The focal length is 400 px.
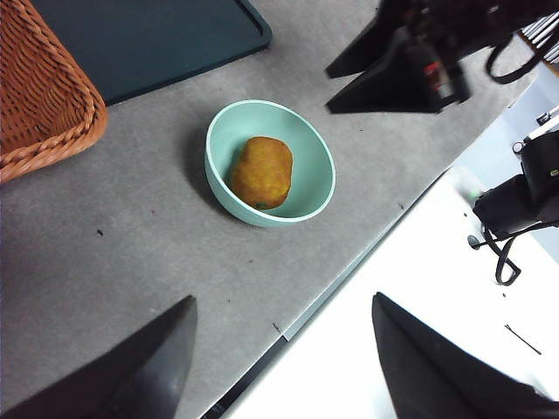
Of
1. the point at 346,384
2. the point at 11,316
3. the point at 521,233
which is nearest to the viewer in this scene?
the point at 11,316

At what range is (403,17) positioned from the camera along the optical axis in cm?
29.8

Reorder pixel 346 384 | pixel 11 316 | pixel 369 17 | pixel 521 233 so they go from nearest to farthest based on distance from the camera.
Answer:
1. pixel 11 316
2. pixel 346 384
3. pixel 521 233
4. pixel 369 17

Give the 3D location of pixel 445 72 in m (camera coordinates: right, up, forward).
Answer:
(0.109, 0.094, 0.272)

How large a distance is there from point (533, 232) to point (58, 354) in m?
0.571

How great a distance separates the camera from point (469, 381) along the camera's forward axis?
0.074m

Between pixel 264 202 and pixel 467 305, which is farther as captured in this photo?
pixel 467 305

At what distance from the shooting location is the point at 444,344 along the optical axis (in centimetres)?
8.9

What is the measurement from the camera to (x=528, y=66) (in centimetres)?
36.7

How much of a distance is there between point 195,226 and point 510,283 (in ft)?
1.264

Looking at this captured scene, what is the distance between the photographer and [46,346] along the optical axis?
0.258 meters

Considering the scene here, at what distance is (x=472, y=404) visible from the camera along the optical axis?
0.068 meters

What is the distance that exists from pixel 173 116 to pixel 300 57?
0.205 meters

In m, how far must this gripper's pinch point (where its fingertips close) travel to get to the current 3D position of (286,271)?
0.239

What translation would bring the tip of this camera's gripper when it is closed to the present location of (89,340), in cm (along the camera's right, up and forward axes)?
(-13.4, -5.9, 14.7)

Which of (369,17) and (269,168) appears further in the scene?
(369,17)

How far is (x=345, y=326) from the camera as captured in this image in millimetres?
362

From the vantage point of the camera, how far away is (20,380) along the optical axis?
0.245 meters

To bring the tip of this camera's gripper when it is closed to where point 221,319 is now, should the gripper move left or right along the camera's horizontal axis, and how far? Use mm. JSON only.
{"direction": "left", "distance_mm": 52}

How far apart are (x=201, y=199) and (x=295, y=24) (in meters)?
0.306

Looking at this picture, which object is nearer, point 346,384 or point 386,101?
point 386,101

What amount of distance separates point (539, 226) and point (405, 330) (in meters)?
0.446

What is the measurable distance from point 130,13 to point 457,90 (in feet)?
1.073

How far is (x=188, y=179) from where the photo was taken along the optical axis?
1.173 feet

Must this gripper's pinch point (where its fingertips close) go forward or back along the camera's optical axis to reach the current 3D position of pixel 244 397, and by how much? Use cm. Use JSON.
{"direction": "forward", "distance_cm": 17.6}

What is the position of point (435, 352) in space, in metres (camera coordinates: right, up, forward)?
(0.032, -0.030, 0.085)

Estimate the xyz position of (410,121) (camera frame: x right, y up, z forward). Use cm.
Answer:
(17.2, 12.2, 54.7)
